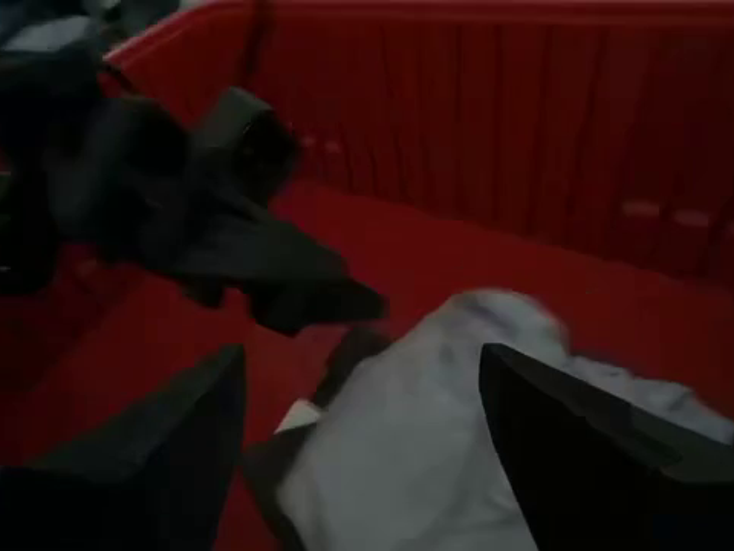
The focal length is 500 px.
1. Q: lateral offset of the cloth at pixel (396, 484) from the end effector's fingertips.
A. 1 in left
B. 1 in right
B.
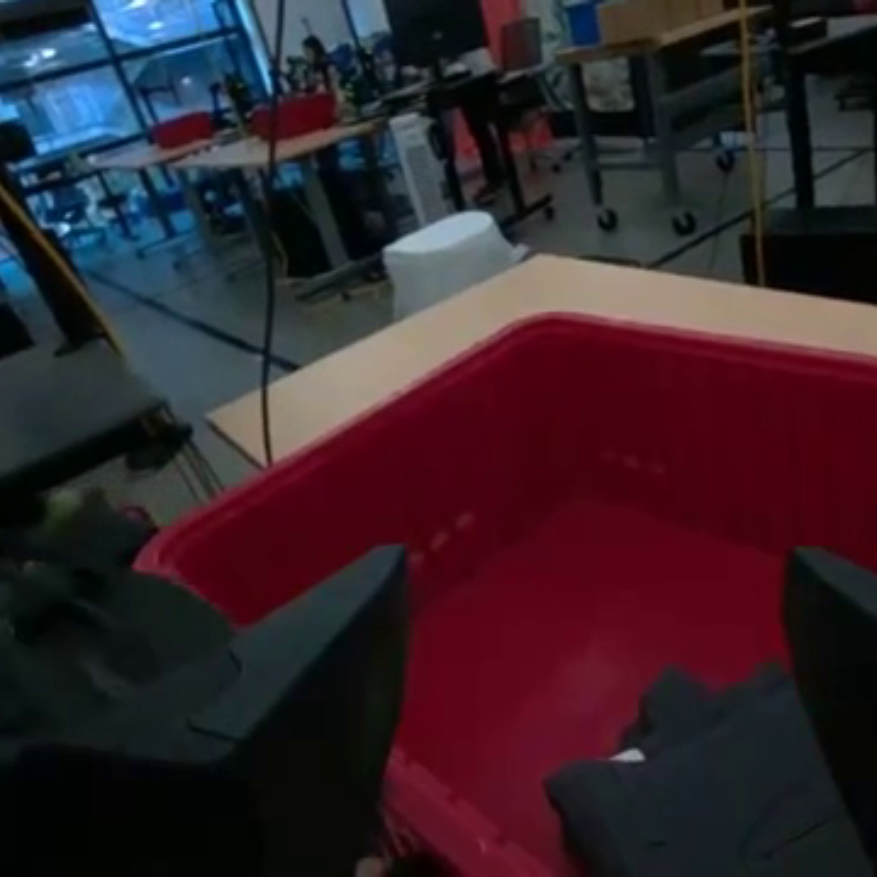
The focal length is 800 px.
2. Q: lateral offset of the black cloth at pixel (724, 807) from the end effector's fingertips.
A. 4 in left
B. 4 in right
B.
